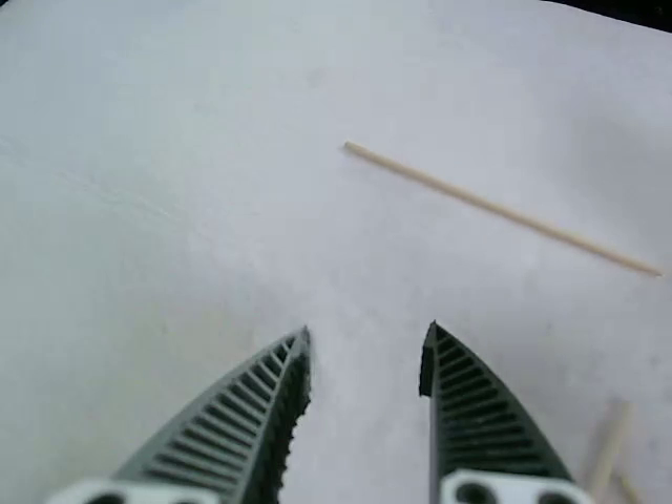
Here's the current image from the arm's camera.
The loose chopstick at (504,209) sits 265 mm from the camera.
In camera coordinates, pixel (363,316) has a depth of 238 mm.
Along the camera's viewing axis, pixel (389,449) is 206 mm out.
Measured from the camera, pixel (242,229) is 268 mm away.
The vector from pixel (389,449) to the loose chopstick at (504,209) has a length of 143 mm.
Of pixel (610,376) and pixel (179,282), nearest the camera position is pixel (610,376).
